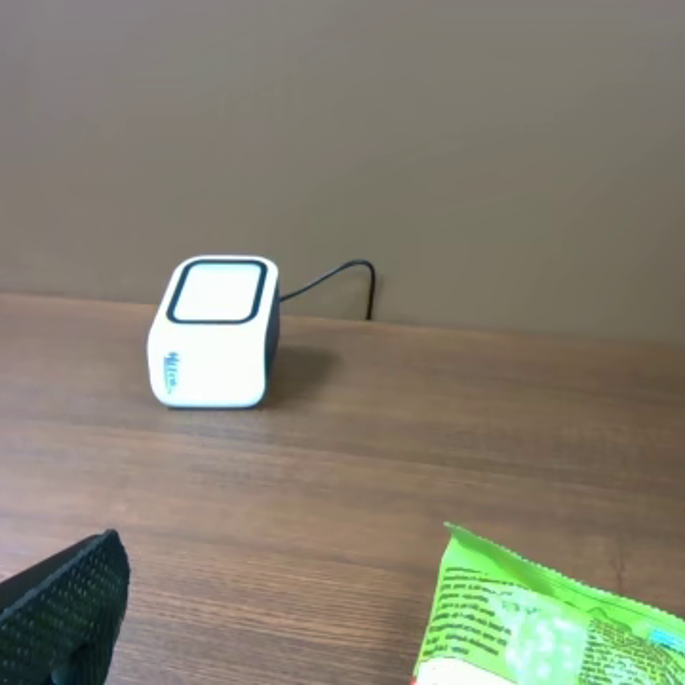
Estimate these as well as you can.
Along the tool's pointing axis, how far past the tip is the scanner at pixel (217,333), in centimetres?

35.4 centimetres

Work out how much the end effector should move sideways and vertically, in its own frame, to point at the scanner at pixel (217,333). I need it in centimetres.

left: 15.9 centimetres, then down: 11.8 centimetres

